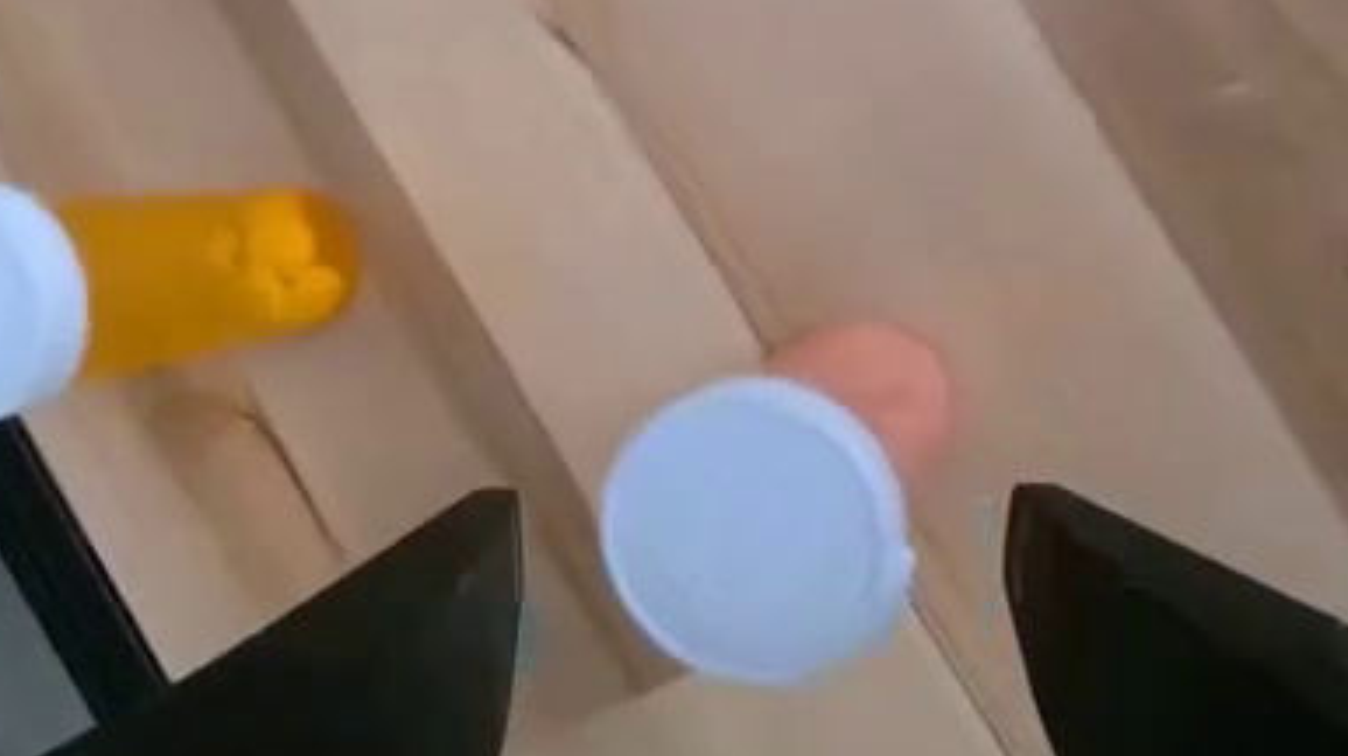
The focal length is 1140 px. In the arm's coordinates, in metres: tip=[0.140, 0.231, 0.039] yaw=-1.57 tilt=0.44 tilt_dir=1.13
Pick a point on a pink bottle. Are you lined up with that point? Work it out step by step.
Pink bottle: at (761, 519)
Going straight down, the gripper lands at: (781, 526)
Offset right in the picture: about 0.002 m
Offset up in the picture: about 0.006 m
Picture right, in the arm's axes = (cos(yaw), sin(yaw)) = (cos(-1.57), sin(-1.57)) = (0.001, -1.000)
Picture up, in the arm's axes = (-sin(yaw), cos(yaw)) = (1.000, 0.001)
Move = offset right * picture right + offset up * picture up = 0.002 * (0.001, -1.000) + 0.006 * (1.000, 0.001) = (0.006, -0.002) m
Goal = tip + move = (0.140, 0.231) + (0.006, -0.002) = (0.146, 0.229) m
Distance to move = sqrt(0.006^2 + (-0.002)^2) = 0.006 m
Lined up (within 0.02 m)? 0.006 < 0.02, so yes
